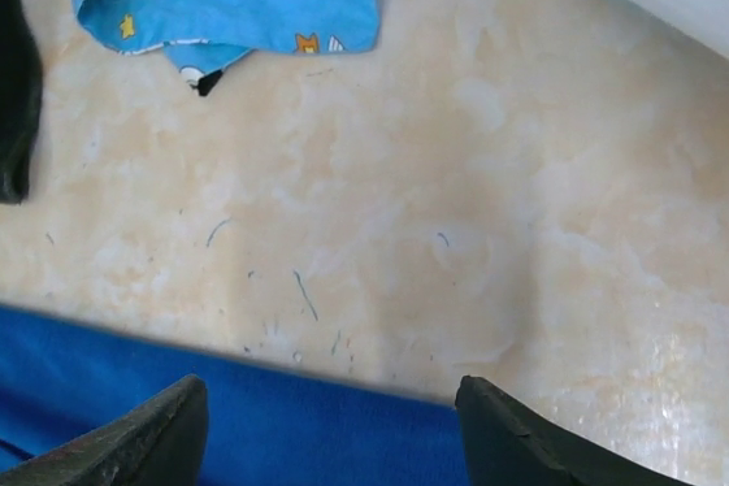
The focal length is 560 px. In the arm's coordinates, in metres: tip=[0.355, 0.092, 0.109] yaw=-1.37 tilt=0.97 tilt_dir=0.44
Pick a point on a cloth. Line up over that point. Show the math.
Cloth: pixel (207, 26)
Spot straight below the gripper: (412, 370)
Gap right in the picture ≈ -0.090 m
Gap up in the picture ≈ 0.156 m
Picture right, in the arm's axes = (cos(yaw), sin(yaw)) = (cos(-1.37), sin(-1.37)) = (0.199, -0.980)
Picture up, in the arm's axes = (-sin(yaw), cos(yaw)) = (0.980, 0.199)
Move = gap right * picture right + gap up * picture up = -0.090 * (0.199, -0.980) + 0.156 * (0.980, 0.199) = (0.135, 0.119) m
Target = tip + move = (0.355, 0.092) + (0.135, 0.119) = (0.490, 0.211) m
Distance to move = sqrt(0.135^2 + 0.119^2) = 0.180 m
Already lined up (within 0.02 m)? 0.180 >= 0.02, so no
